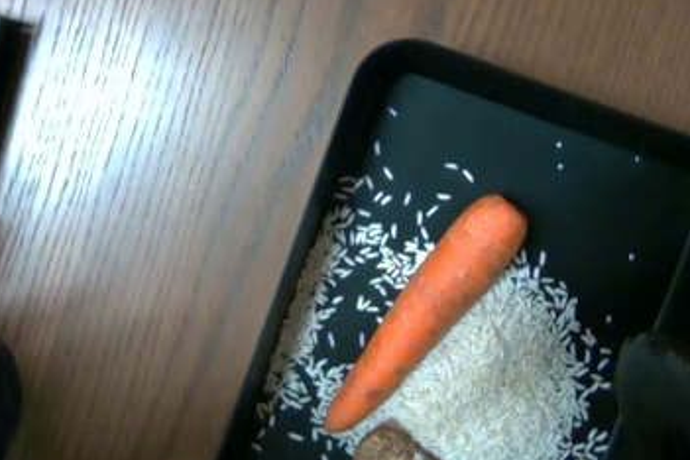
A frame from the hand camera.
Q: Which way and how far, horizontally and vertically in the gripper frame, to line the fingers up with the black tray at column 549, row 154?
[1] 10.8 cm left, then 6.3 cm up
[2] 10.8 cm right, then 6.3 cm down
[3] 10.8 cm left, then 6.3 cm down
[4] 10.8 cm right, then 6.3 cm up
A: 2
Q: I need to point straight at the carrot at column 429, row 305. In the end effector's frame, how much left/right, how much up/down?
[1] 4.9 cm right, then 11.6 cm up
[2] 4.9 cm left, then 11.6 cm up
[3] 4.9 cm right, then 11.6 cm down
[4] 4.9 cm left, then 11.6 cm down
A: 3
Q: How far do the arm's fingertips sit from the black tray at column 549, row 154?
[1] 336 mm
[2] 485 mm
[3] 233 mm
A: 3
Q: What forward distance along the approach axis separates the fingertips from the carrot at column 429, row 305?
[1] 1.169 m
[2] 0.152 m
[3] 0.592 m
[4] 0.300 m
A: 2
